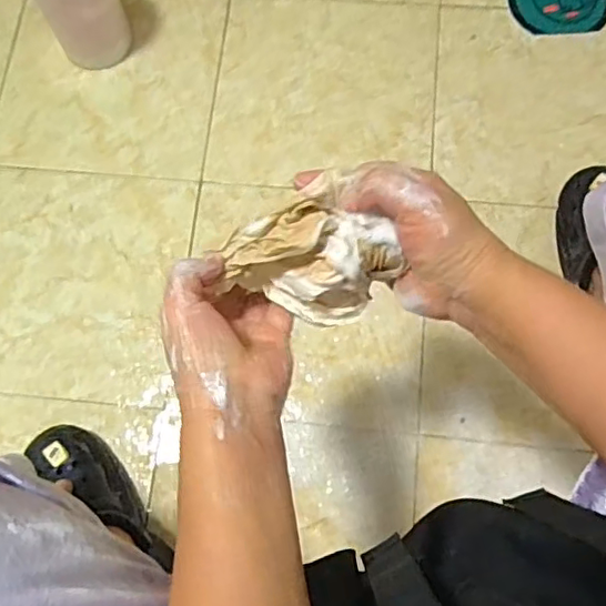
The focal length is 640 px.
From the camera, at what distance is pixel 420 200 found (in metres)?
0.35

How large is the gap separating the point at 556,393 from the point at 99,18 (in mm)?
750

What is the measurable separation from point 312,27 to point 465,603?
79.5 centimetres

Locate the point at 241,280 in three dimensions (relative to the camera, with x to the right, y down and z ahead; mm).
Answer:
(-39, -15, 410)

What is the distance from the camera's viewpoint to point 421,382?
792 millimetres

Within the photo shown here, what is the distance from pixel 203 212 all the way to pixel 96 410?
29.6 cm

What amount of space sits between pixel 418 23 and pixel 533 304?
2.376 ft

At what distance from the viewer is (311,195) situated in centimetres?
36.9

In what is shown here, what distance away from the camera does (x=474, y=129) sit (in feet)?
2.88

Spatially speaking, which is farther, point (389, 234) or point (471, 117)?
point (471, 117)

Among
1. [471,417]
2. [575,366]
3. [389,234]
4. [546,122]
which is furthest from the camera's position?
[546,122]

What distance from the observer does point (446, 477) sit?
2.491ft

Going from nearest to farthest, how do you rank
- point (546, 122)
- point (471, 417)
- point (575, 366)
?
1. point (575, 366)
2. point (471, 417)
3. point (546, 122)

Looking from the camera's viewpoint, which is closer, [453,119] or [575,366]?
[575,366]

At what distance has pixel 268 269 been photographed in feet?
1.36

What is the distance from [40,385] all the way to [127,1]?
22.38 inches

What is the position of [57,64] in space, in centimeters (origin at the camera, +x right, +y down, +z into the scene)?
(-35.6, -34.5, 92.2)

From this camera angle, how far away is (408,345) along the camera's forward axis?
0.81 meters

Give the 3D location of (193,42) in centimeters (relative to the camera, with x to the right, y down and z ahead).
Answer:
(-15.8, -37.6, 92.1)

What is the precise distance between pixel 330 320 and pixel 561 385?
147 mm

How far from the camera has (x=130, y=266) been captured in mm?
851

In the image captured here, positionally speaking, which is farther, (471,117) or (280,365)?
(471,117)

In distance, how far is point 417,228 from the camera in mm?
358
